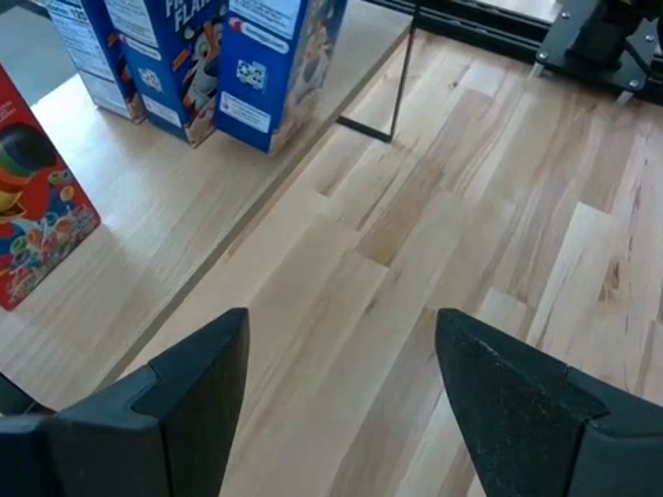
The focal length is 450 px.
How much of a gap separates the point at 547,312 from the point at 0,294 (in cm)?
41.1

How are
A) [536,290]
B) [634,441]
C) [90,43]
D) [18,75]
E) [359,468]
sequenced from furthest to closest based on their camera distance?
[18,75], [536,290], [359,468], [90,43], [634,441]

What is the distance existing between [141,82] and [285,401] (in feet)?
0.839

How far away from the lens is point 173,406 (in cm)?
6.0

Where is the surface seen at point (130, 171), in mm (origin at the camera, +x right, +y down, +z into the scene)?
(-133, -51, 289)

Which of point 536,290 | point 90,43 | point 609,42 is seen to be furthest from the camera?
point 609,42

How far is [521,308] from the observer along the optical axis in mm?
410

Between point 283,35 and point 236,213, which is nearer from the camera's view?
point 283,35

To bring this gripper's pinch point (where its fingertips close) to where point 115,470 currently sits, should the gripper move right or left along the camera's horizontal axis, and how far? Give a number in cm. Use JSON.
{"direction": "left", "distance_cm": 2.7}

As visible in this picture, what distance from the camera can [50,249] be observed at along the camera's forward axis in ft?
0.776

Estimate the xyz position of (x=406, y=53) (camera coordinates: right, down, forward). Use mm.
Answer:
(99, -260, 601)

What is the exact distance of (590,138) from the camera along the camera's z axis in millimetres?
532

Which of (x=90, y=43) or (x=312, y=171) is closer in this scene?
(x=90, y=43)

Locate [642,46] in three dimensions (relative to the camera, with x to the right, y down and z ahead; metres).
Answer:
(0.380, -0.247, 0.565)

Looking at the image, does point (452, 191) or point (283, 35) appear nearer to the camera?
point (283, 35)

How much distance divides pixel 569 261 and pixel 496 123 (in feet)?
0.635

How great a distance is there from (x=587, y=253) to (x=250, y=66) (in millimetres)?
371

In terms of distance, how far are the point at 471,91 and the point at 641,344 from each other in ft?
1.127

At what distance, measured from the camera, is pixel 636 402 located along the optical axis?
0.213ft

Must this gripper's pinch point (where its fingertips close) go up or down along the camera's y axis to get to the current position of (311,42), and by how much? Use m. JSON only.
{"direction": "up", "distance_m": 0.132}

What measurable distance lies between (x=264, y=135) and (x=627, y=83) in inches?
19.69

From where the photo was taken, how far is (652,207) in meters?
0.479

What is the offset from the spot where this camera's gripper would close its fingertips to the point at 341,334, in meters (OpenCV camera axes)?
(0.004, 0.055, 0.281)

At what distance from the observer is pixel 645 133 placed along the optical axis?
0.540 metres

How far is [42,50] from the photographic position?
2000 millimetres

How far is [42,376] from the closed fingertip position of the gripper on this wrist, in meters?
0.188

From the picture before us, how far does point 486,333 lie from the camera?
92mm
